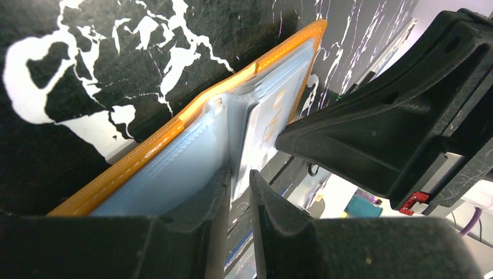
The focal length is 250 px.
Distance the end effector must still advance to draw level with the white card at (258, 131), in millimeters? 6mm.
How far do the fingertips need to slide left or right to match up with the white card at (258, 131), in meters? Right by 0.011m.
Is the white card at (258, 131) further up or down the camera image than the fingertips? Up.
